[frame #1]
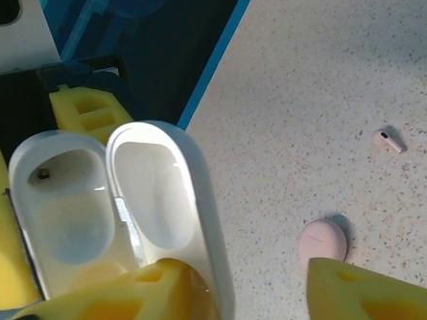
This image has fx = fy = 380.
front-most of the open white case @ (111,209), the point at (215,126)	the open white case @ (111,209)
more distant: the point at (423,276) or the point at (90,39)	the point at (90,39)
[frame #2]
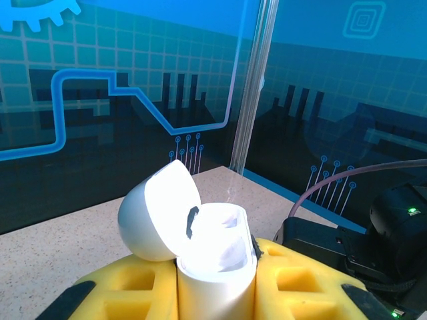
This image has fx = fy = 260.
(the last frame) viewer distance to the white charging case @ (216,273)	64 millimetres
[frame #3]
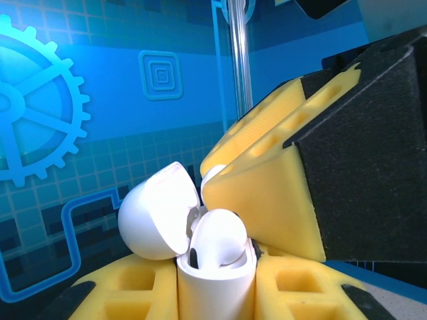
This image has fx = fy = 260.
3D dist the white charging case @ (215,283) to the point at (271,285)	13 millimetres
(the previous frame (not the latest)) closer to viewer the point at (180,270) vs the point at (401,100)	the point at (180,270)
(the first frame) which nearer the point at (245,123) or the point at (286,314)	the point at (286,314)
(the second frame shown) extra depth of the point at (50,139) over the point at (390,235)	282 millimetres
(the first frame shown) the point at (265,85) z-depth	534 millimetres
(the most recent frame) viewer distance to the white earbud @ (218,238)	66 millimetres
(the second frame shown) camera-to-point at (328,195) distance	726 millimetres
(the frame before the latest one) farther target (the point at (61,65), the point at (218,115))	the point at (218,115)
